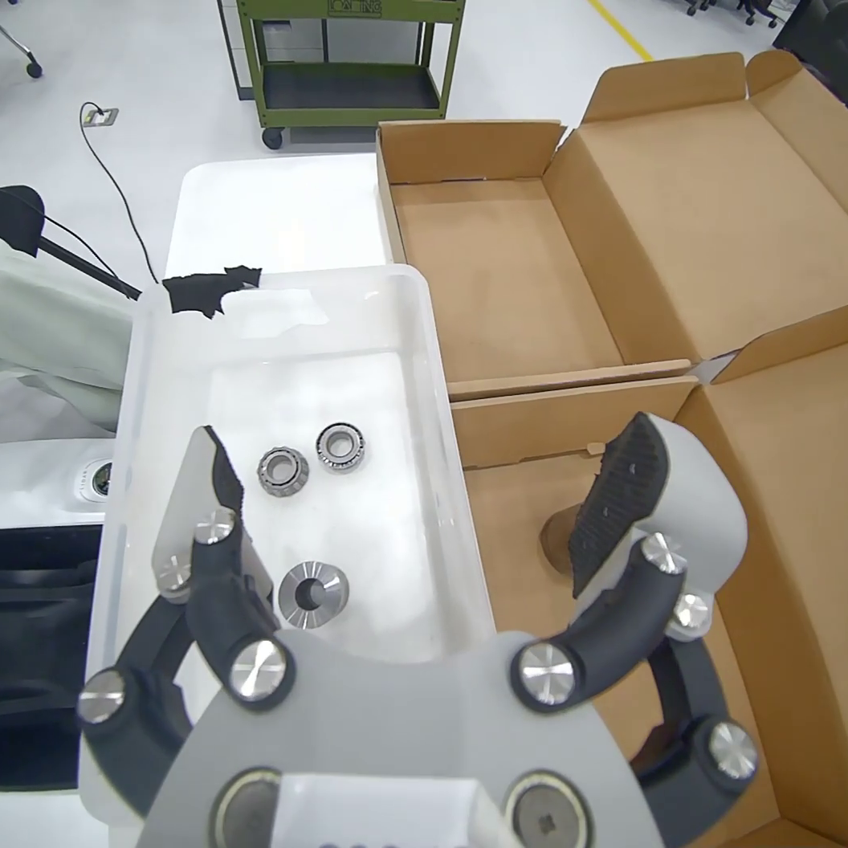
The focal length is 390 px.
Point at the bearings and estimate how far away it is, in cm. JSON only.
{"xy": [281, 473], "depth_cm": 30.2}
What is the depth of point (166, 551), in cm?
8.3
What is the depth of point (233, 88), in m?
1.532
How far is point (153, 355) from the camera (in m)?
0.255
